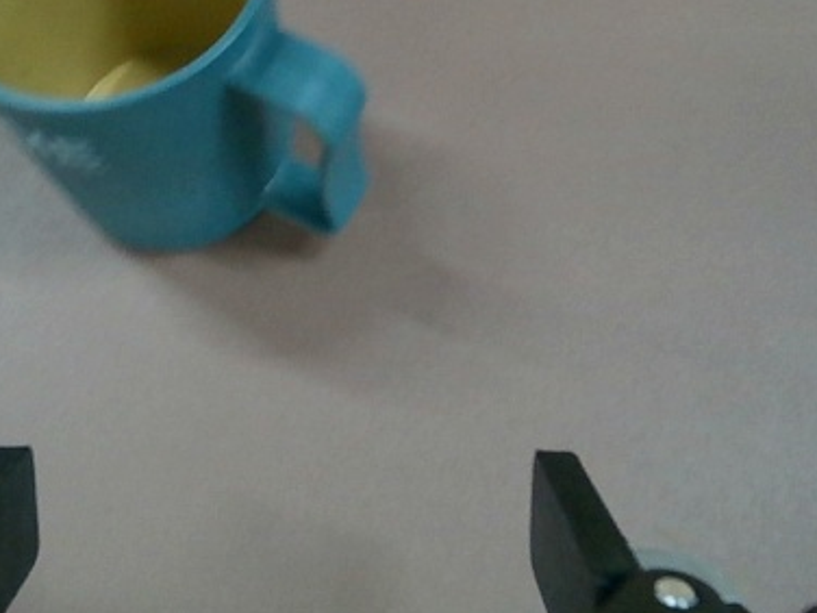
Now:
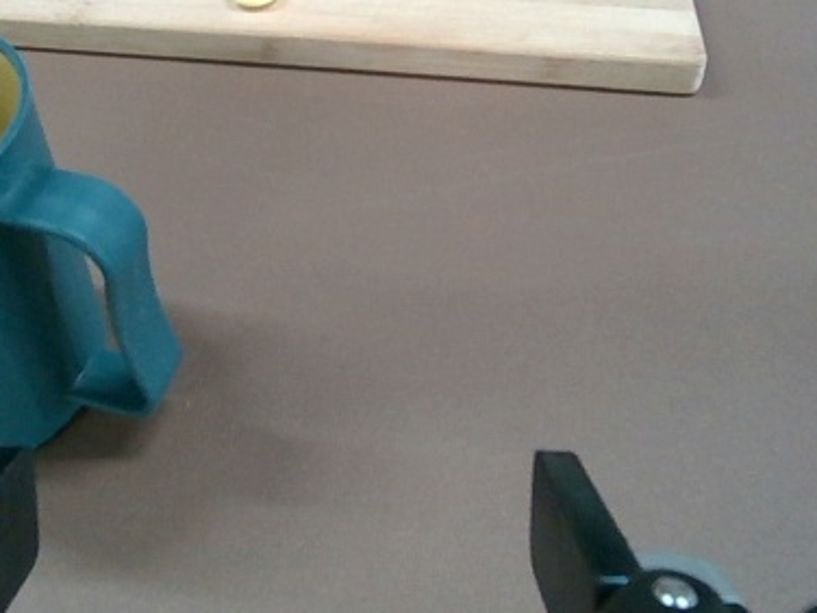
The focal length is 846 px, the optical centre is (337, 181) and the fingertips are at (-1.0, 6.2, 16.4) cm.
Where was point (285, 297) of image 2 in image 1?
[466, 126]
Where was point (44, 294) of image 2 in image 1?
[256, 131]
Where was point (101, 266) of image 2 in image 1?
[319, 132]
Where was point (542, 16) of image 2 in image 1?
out of view
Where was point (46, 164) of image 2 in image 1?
[278, 28]
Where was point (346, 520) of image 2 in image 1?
[490, 355]
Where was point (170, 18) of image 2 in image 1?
out of view
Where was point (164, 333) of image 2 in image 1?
[357, 173]
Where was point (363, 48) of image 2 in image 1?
out of view
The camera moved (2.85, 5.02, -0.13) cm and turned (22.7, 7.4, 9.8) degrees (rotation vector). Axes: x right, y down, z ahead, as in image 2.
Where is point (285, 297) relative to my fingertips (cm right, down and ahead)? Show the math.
Match in image 1: (466, 126)
Lens distortion: small
Corrected for the turn = (466, 126) rotated by (-22.7, -7.4, -9.8) degrees = (377, 456)
Disparity in y = 456 - 297 = 159 px
Pixels from centre = 456 - 181 = 275 px
Depth = (focal length * move down - pixels from centre * move ahead) / disparity = (846 * 5.02 - 275 * (-0.13)) / 159 = (4246.92 - (-35.75)) / 159 = 4282.67 / 159 = 26.9 cm
Right of the camera = (x - centre x) * depth / focal length = (285 - 337) * 26.9 / 846 = -1.7 cm
Down from the camera = (y - centre y) * depth / focal length = (297 - 181) * 26.9 / 846 = 3.7 cm
Offset = (right, down, depth) - fingertips = (-1.7, 3.7, 26.9) - (-1.0, 6.2, 16.4) = (-0.7, -2.5, 10.5) cm
Would closing now pinch that exact spot? no
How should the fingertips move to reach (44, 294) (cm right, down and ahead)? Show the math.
Match in image 1: (256, 131)
Lens distortion: small
Corrected for the turn = (256, 131) rotated by (-22.7, -7.4, -9.8) degrees = (157, 506)
Disparity in y = 506 - 294 = 212 px
Pixels from centre = 506 - 181 = 325 px
Depth = (focal length * move down - pixels from centre * move ahead) / disparity = (846 * 5.02 - 325 * (-0.13)) / 212 = (4246.92 - (-42.25)) / 212 = 4289.17 / 212 = 20.2 cm
Right of the camera = (x - centre x) * depth / focal length = (44 - 337) * 20.2 / 846 = -7.0 cm
Down from the camera = (y - centre y) * depth / focal length = (294 - 181) * 20.2 / 846 = 2.7 cm
Offset = (right, down, depth) - fingertips = (-7.0, 2.7, 20.2) - (-1.0, 6.2, 16.4) = (-6.0, -3.5, 3.8) cm
Would closing now pinch that exact spot? no
